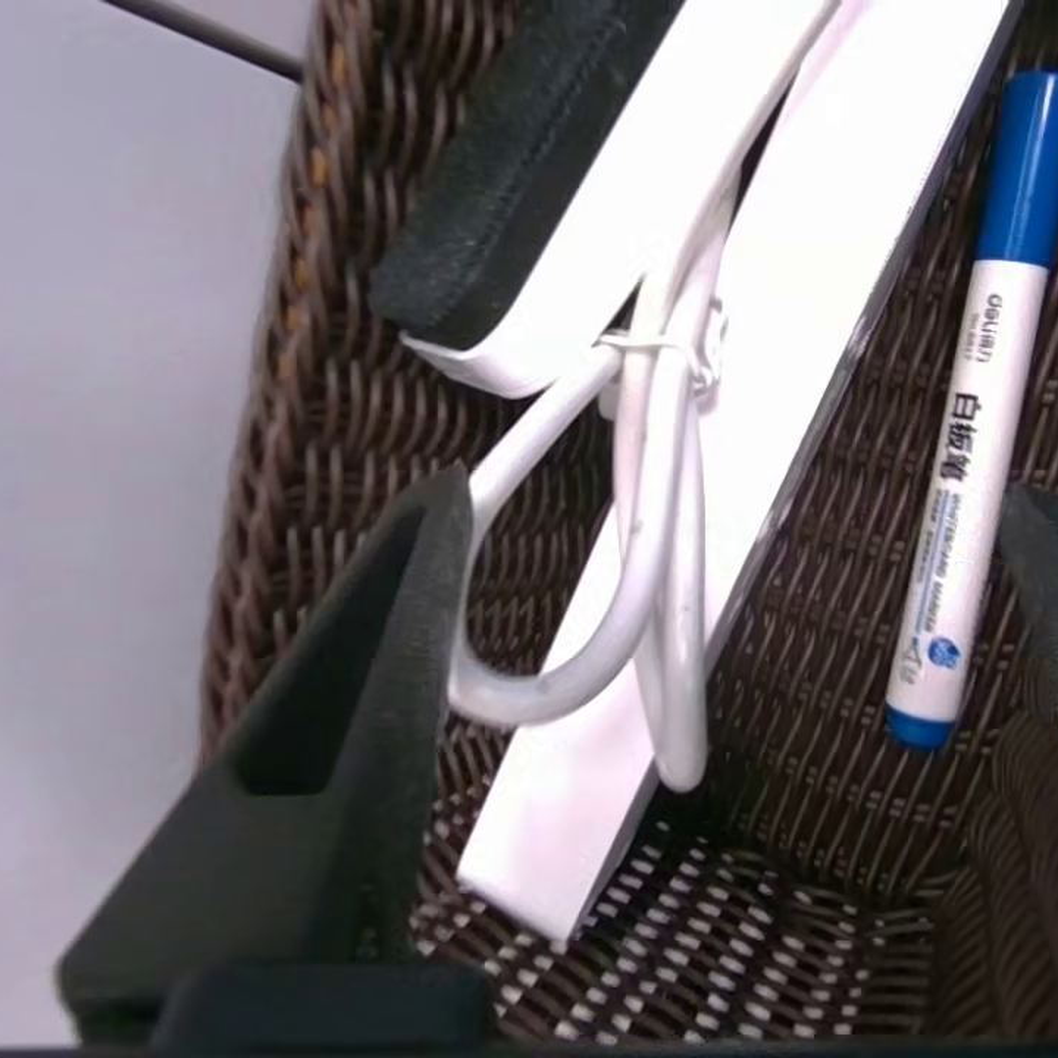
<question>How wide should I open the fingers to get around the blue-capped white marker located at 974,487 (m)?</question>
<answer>about 0.016 m</answer>
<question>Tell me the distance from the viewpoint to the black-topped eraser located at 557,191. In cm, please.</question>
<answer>about 17.2 cm</answer>
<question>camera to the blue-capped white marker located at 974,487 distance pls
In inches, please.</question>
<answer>about 8.5 in</answer>
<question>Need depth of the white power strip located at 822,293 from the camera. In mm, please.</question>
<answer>about 176 mm</answer>
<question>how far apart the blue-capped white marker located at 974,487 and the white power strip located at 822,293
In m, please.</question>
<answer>about 0.067 m</answer>
